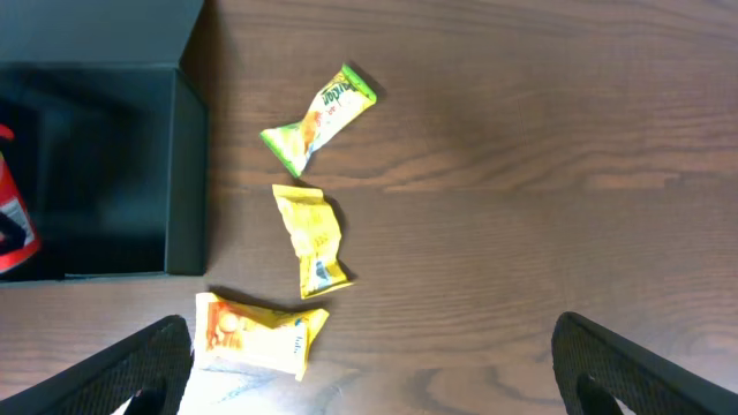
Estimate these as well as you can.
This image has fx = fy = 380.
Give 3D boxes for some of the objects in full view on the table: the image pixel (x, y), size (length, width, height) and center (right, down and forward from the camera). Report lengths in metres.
yellow snack packet: [311, 224]; [0.111, 0.049, 0.036]; [-0.054, 0.028, 0.366] m
yellow snack packet: [346, 96]; [0.115, 0.053, 0.035]; [-0.051, -0.089, 0.389] m

